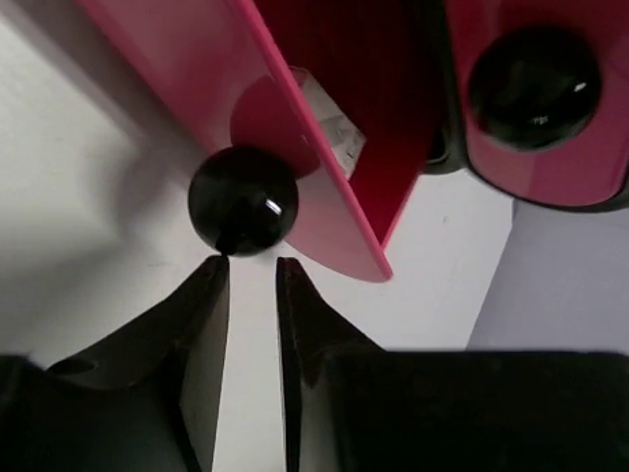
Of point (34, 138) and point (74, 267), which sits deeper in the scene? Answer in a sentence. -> It would be point (74, 267).
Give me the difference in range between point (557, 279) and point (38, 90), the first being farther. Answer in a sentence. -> Point (557, 279) is 737 millimetres farther back.
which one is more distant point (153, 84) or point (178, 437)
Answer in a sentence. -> The more distant is point (153, 84).
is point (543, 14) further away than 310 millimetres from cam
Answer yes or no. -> no
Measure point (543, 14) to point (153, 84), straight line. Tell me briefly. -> Approximately 97 millimetres.
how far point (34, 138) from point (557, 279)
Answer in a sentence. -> That's roughly 861 millimetres.
